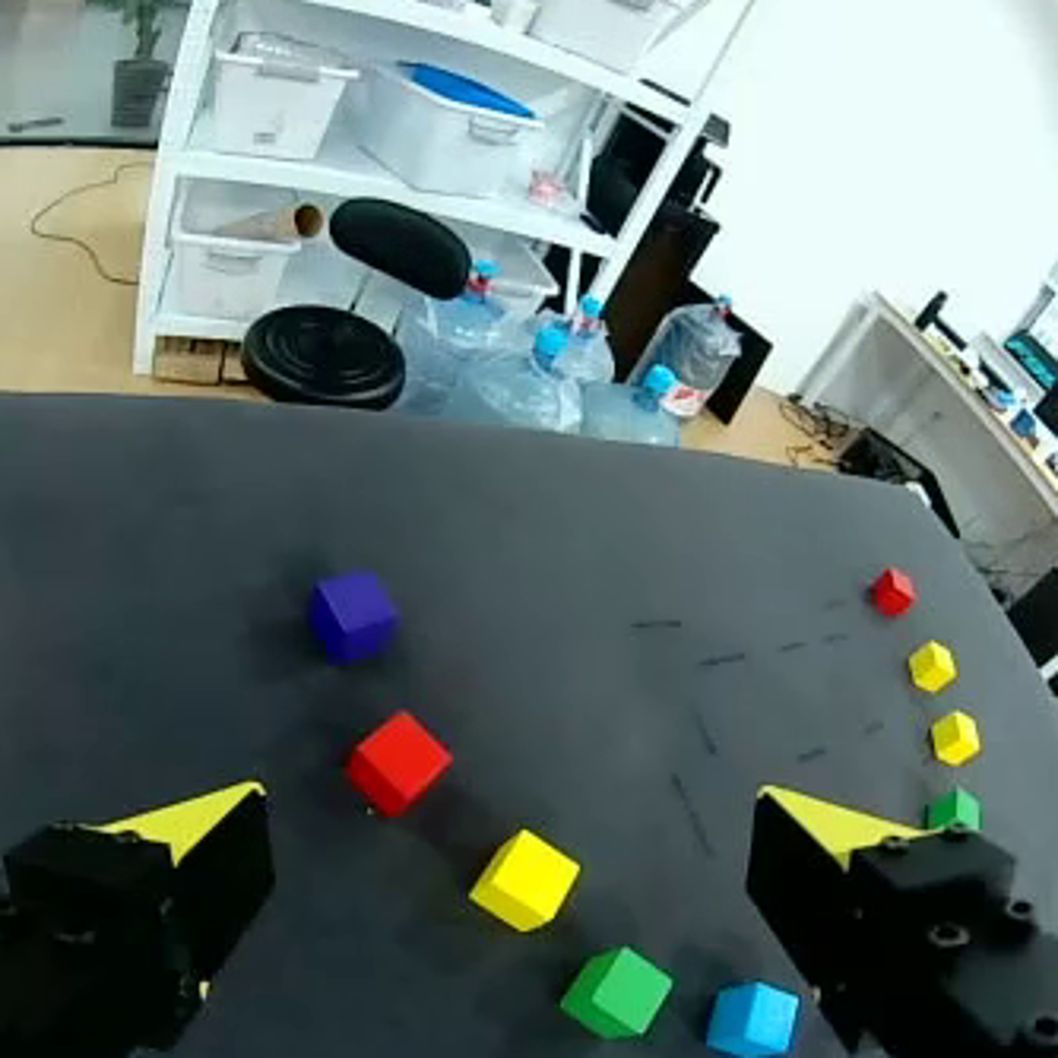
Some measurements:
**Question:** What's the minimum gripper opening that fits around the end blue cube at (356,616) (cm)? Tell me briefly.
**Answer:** Somewhere near 3.6cm.

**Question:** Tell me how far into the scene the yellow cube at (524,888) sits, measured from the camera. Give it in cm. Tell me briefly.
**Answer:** 24.4cm or so.

